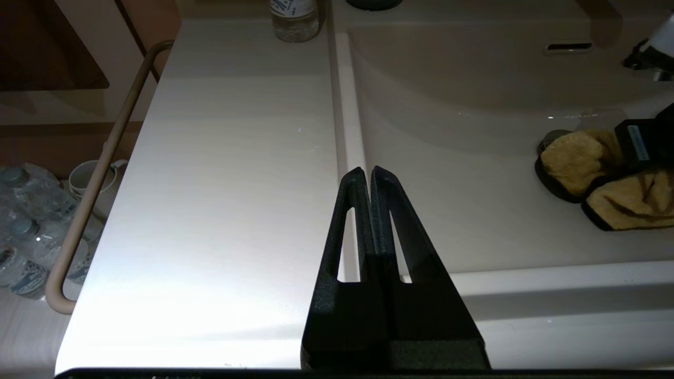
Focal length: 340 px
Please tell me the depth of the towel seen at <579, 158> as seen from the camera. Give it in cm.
38.6 centimeters, roughly.
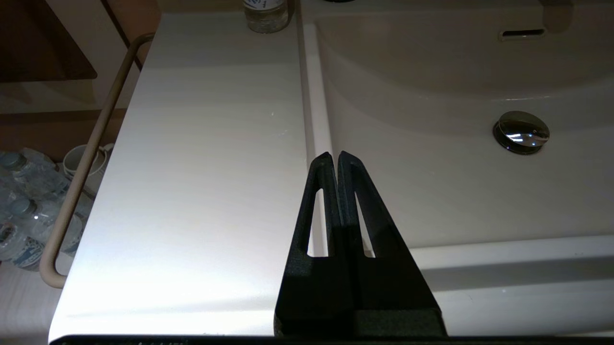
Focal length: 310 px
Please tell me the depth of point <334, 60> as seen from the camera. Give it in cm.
43.4 centimeters, roughly.
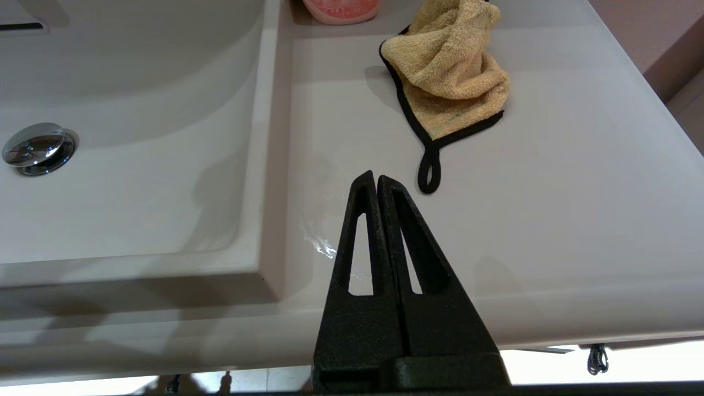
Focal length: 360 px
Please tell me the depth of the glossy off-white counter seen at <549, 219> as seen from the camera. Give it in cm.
28.7 centimeters, roughly.
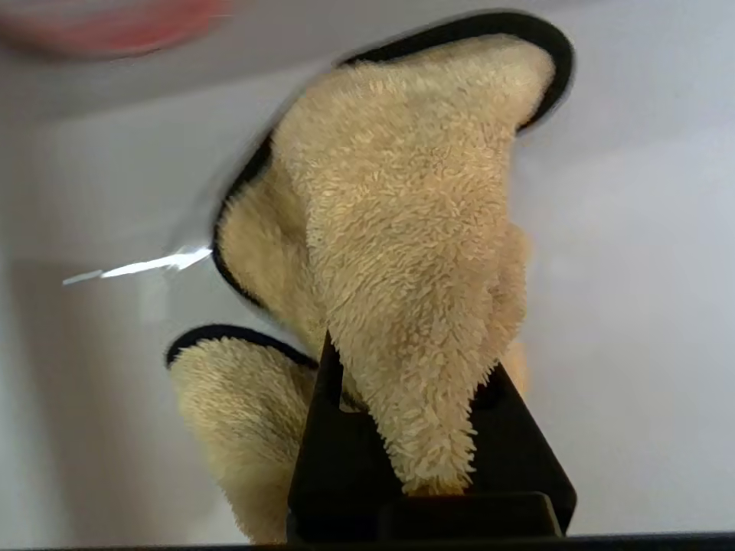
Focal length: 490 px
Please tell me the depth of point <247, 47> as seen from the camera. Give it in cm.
23.4 centimeters, roughly.
